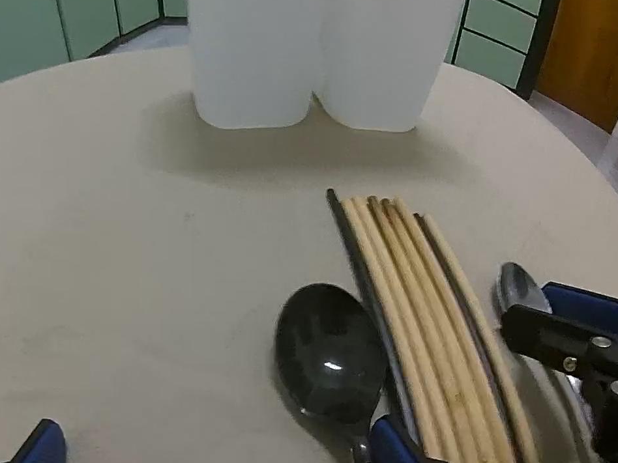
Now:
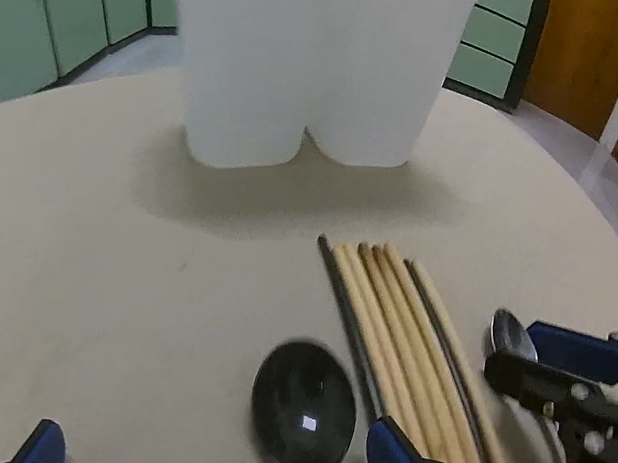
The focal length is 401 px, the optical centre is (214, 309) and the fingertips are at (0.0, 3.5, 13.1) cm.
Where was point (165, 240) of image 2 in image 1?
[174, 194]
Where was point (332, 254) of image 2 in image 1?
[341, 207]
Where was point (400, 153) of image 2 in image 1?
[407, 118]
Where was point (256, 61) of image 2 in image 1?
[260, 23]
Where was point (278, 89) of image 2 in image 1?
[283, 50]
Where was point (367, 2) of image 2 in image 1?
out of view
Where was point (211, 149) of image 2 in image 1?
[219, 111]
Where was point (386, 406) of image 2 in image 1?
[402, 357]
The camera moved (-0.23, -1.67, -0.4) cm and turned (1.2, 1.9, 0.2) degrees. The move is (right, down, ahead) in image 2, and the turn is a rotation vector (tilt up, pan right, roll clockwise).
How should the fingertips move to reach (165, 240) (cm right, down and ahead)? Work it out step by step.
In image 1: (174, 194)
Lens distortion: too large to triangulate
Estimated depth ~ 17.8 cm
Right of the camera = (x - centre x) * depth / focal length = (165 - 214) * 17.8 / 401 = -2.2 cm
Down from the camera = (y - centre y) * depth / focal length = (240 - 309) * 17.8 / 401 = -3.1 cm
Offset = (right, down, depth) - fingertips = (-2.2, -3.1, 17.8) - (0.0, 3.5, 13.1) = (-2.2, -6.6, 4.7) cm
Between the fingers? no
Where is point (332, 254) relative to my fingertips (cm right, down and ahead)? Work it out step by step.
In image 1: (341, 207)
Lens distortion: too large to triangulate
Estimated depth ~ 17.4 cm
Right of the camera ~ 5.3 cm
Down from the camera ~ -2.5 cm
Offset = (right, down, depth) - fingertips = (5.3, -2.5, 17.4) - (0.0, 3.5, 13.1) = (5.3, -6.0, 4.3) cm
Between the fingers? no
